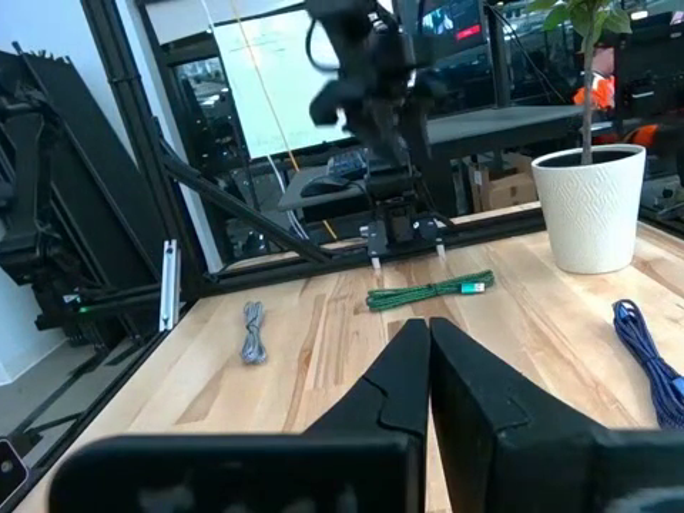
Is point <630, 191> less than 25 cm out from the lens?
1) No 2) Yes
1
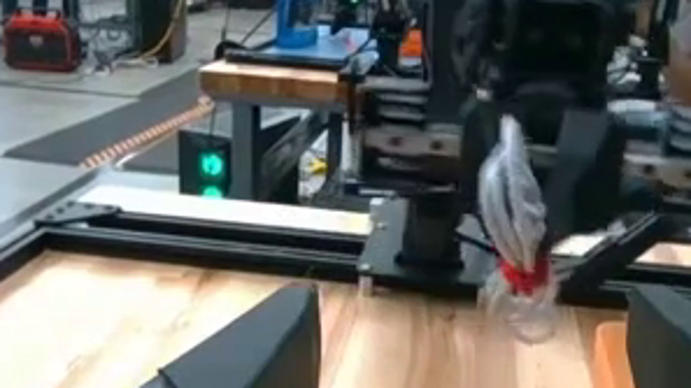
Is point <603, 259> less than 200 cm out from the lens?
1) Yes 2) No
1
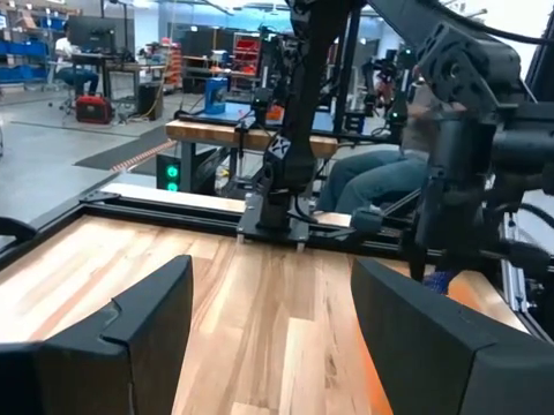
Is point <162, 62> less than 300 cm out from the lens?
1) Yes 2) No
2
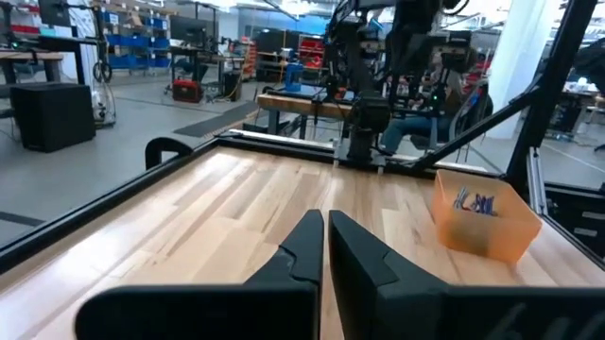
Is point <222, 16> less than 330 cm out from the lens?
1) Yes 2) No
2
